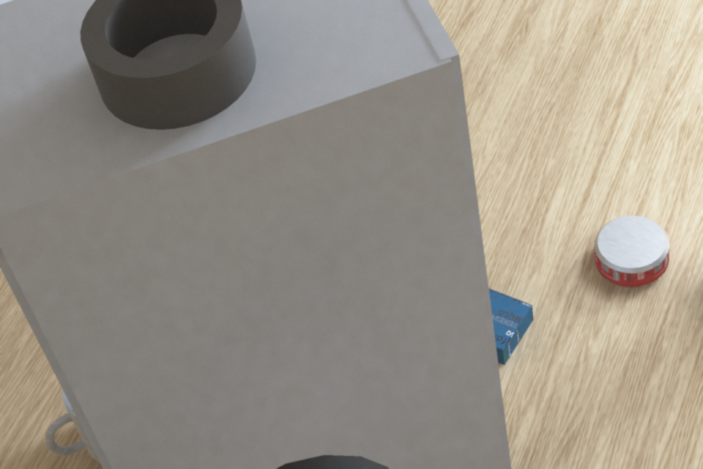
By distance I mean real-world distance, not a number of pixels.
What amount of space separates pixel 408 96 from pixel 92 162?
0.21m

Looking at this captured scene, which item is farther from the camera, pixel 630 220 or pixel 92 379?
pixel 630 220

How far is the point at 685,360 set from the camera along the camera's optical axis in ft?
5.46

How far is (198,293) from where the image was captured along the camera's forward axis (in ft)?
3.59

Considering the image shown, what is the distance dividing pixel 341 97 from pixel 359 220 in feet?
0.40

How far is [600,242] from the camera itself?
174.3 centimetres

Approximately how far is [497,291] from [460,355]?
521 mm

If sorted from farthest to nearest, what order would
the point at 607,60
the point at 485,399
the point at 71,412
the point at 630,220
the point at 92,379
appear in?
1. the point at 607,60
2. the point at 630,220
3. the point at 71,412
4. the point at 485,399
5. the point at 92,379

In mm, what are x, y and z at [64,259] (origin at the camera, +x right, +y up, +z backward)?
(-194, -17, -1026)

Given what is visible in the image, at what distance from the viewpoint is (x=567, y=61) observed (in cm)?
199.0

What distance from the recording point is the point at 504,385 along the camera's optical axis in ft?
5.51

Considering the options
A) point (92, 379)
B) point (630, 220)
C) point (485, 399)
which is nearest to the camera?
point (92, 379)

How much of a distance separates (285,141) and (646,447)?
745mm

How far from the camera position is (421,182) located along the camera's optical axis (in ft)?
3.56

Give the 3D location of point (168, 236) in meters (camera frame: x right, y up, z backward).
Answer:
(-0.126, -0.001, -1.043)

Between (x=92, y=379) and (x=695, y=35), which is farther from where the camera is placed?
(x=695, y=35)

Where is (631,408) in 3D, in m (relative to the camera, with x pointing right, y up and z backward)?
(0.302, -0.187, -1.635)

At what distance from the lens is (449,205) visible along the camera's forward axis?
1.11 metres

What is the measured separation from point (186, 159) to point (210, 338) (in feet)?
0.61

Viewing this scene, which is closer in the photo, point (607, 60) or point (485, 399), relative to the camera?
point (485, 399)

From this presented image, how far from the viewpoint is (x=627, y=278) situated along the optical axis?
172.3 cm

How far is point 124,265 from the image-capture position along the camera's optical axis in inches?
41.32

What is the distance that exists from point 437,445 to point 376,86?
441 millimetres
